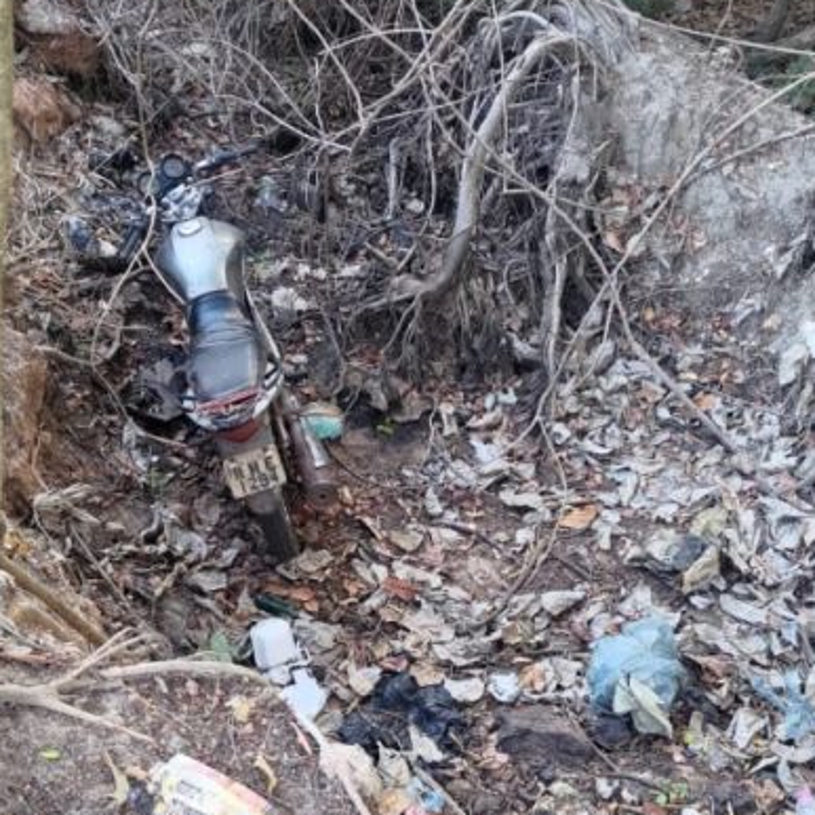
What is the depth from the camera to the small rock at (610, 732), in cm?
301.0
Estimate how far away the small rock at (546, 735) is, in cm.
301.8
